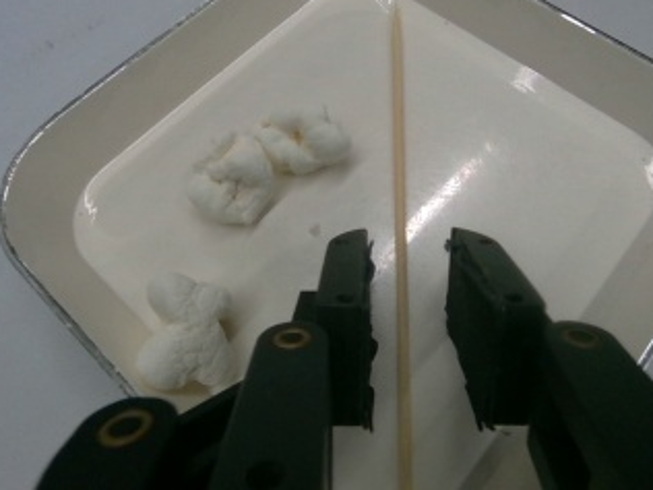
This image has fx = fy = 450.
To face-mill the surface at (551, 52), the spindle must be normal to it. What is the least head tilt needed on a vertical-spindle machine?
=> 68 degrees
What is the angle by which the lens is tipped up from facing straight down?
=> 22 degrees
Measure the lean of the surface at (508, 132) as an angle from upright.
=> 90 degrees
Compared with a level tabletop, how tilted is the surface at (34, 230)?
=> 70 degrees
